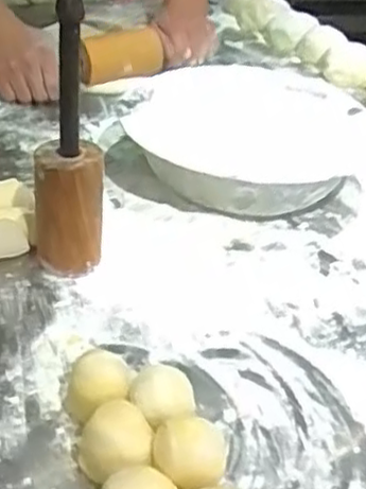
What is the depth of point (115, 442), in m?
0.48
